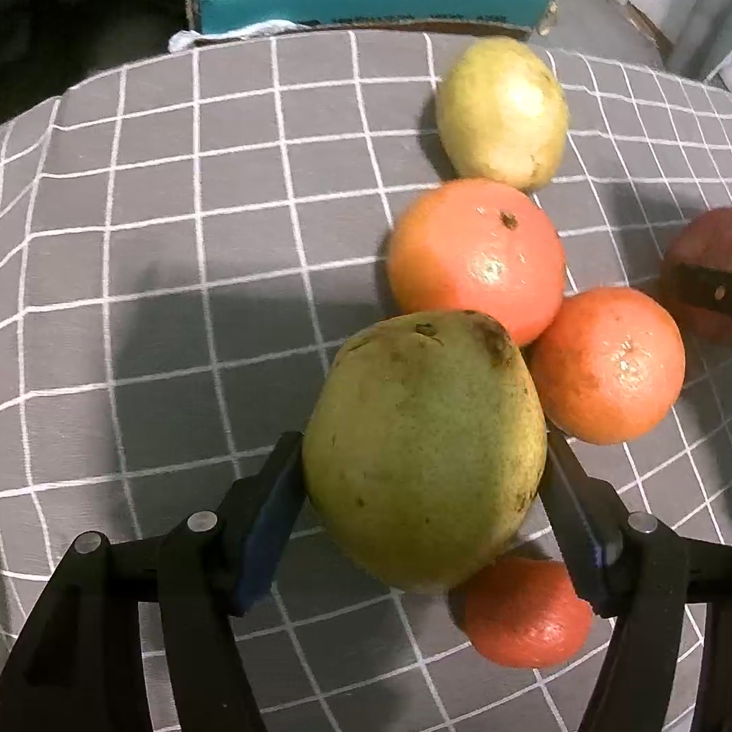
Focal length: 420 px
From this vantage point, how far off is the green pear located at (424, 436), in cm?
7.9cm
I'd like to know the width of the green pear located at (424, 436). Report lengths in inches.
2.1in
